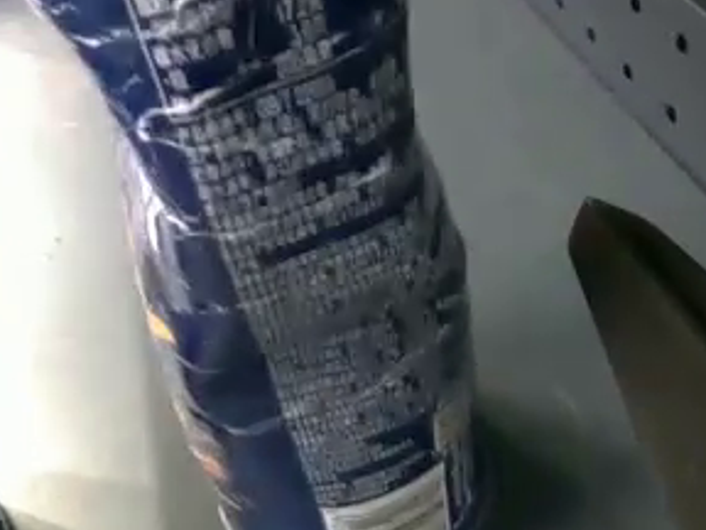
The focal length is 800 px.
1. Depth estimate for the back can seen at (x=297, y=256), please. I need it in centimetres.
10 centimetres.
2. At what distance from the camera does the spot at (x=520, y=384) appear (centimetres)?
22 centimetres.
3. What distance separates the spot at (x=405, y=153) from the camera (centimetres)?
9 centimetres.
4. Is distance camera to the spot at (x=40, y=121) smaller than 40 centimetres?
Yes.
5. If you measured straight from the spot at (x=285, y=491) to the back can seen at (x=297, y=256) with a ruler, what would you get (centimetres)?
7 centimetres.
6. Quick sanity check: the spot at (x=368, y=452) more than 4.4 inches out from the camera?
Yes.
